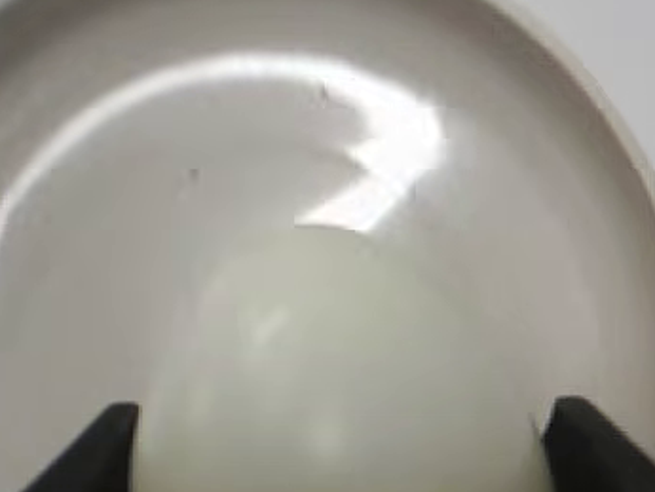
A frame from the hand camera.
Q1. The surface at 593,95 is how far from the camera?
(A) 13 inches (B) 9 inches (C) 19 inches (D) 6 inches
A1. B

Q2. what depth is the surface at 635,118 at
(A) 6 inches (B) 9 inches
A2. B

Q3. Let me know whether the surface at 48,113 is farther from the camera than 20 inches.
(A) No (B) Yes
A3. A

